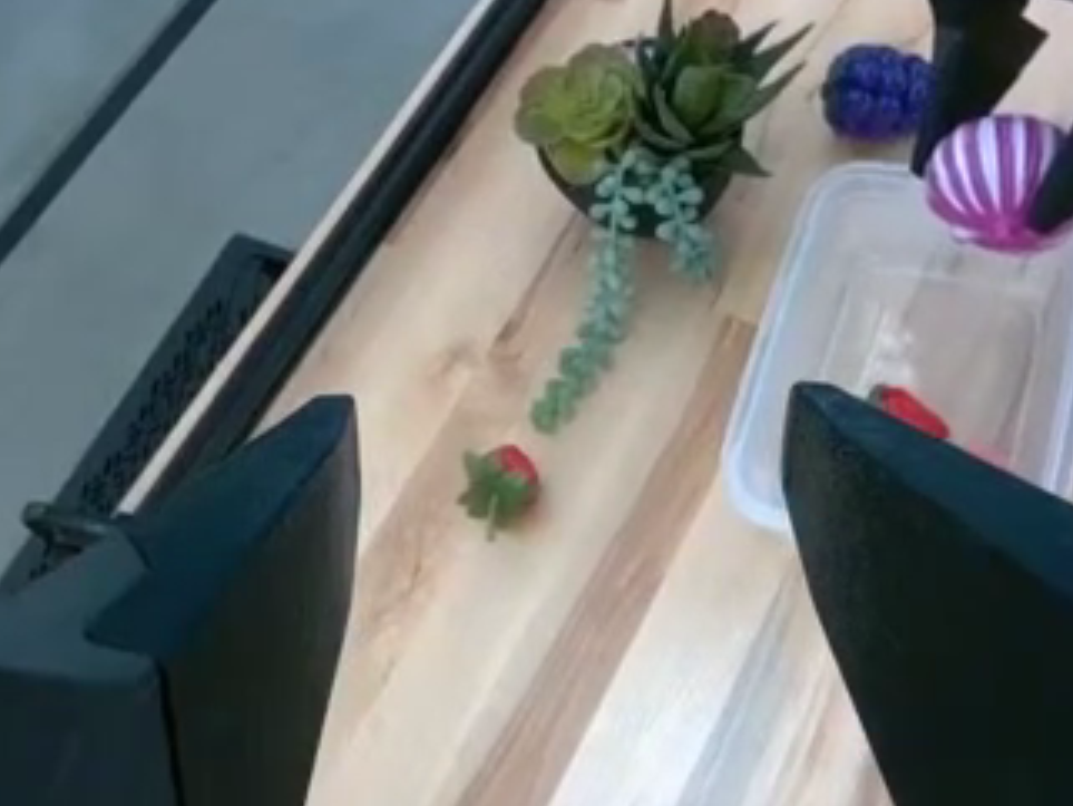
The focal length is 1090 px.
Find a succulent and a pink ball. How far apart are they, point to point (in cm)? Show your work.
Succulent: pixel (583, 91), depth ≈ 51.6 cm
Pink ball: pixel (984, 168), depth ≈ 38.5 cm
Difference across the image ≈ 13.7 cm
Depth difference = 51.6 − 38.5 = 13.1 cm
Total distance = √(difference across the image² + depth difference²) = √(13.7² + 13.1²) = 19.0 cm
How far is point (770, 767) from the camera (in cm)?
40.8
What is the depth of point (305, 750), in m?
0.087
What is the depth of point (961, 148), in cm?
39.2
